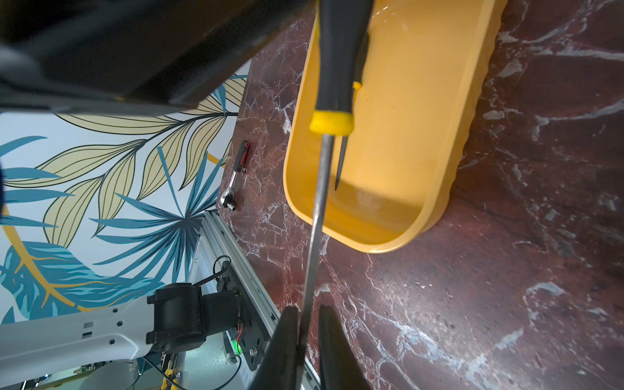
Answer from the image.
1. Would you say the surface at (x=275, y=368) lies more than 0.1 meters from where the camera is? Return JSON.
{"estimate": false}
2. Would you say the surface at (x=365, y=333) lies more than 0.1 meters from where the camera is? Return JSON.
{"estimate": true}
3. Would you say the ratchet at pixel (x=237, y=176) lies more than 0.23 meters from where the camera is? Return JSON.
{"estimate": true}
4. Would you say the surface at (x=451, y=235) lies more than 0.093 meters from where the camera is? Return JSON.
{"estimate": true}
